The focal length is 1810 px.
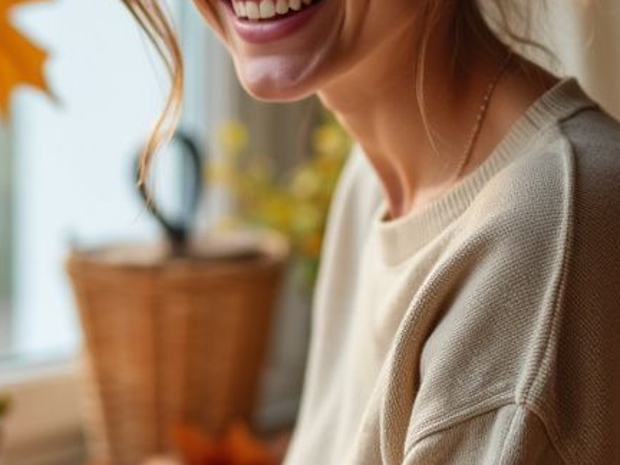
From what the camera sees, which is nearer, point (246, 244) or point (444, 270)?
point (444, 270)

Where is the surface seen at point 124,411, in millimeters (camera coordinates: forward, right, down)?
(1766, -182, 175)

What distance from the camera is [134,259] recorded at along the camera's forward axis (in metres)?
1.78

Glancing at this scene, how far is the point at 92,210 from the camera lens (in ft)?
7.12

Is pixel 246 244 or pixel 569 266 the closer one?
pixel 569 266

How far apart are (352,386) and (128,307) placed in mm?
450

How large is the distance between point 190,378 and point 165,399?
3 centimetres

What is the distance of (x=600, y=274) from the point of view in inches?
42.4

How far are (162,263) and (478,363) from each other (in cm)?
72

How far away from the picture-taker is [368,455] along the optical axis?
1.17 meters

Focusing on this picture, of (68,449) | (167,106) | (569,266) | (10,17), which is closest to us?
(569,266)

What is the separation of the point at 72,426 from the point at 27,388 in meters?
0.08

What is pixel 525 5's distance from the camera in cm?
133

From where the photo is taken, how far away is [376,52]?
3.99 feet

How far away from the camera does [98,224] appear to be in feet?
7.14

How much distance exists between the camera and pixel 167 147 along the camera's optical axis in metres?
2.14

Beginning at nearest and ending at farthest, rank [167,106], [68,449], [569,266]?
[569,266], [167,106], [68,449]

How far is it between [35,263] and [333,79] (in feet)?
3.38

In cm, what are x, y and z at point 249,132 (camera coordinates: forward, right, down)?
(214, -7, -12)

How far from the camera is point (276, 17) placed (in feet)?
3.94

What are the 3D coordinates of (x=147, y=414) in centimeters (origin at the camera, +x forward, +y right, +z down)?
(176, -16, 18)

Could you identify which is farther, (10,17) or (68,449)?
(68,449)

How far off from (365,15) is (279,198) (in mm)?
771
